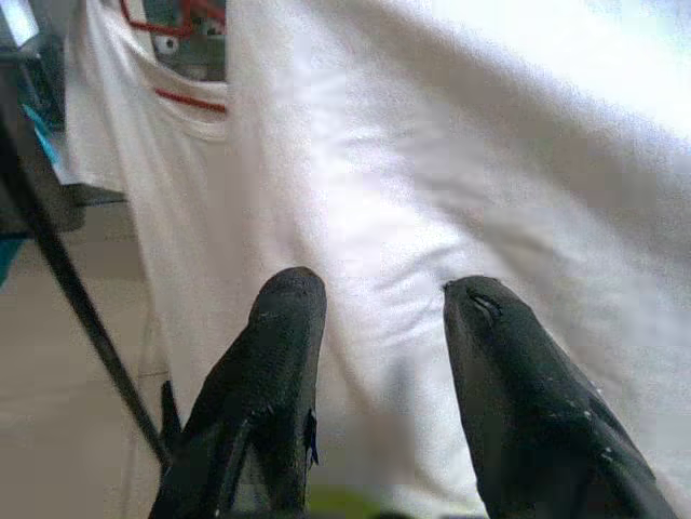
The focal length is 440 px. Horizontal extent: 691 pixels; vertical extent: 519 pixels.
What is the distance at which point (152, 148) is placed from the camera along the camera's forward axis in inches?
17.87

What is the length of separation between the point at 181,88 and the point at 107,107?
0.11 metres

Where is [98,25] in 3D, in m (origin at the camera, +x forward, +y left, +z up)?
(0.396, 0.226, 0.216)

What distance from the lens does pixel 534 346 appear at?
6.9cm

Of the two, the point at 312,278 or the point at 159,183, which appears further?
the point at 159,183

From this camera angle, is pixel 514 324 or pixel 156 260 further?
pixel 156 260

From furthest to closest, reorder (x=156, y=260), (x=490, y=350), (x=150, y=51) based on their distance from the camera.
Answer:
1. (x=156, y=260)
2. (x=150, y=51)
3. (x=490, y=350)

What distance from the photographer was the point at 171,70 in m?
0.40

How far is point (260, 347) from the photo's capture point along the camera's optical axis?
7.0 cm

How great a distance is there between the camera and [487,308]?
0.08 meters

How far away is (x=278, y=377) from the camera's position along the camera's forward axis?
0.216 feet

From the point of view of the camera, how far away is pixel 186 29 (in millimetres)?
362

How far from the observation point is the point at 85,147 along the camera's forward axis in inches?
20.42

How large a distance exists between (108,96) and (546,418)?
1.624ft

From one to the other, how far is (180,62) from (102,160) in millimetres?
206

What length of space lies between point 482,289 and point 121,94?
455mm

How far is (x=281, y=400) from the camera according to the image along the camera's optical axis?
63mm

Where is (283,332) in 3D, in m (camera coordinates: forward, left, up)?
(0.074, 0.011, -0.012)

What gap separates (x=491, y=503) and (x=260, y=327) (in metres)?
0.05

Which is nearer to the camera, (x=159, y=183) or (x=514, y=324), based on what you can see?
(x=514, y=324)

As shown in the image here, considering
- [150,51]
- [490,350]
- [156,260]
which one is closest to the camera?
[490,350]

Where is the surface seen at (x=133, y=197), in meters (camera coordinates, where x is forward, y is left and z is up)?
(0.505, 0.247, 0.075)
